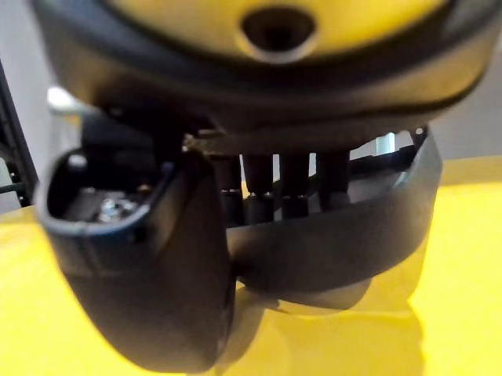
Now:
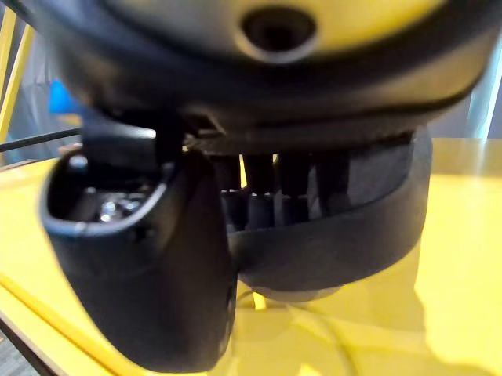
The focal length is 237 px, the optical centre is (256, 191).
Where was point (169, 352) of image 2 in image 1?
on the gripper
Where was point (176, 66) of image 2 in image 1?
on the gripper
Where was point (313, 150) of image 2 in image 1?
on the gripper
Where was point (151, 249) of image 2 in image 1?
on the gripper
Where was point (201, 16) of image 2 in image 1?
moved
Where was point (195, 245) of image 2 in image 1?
on the gripper
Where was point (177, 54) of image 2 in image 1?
on the gripper
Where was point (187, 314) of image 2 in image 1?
on the gripper
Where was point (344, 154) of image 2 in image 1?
on the gripper
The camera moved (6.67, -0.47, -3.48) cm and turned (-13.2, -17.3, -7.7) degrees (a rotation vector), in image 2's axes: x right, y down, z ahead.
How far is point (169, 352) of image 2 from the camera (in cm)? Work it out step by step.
Same point in image 1: it moves with the camera, so can't triangulate
Depth ≈ 6.0 cm
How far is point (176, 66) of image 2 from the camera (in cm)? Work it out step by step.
Same point in image 1: it moves with the camera, so can't triangulate
Depth ≈ 4.5 cm
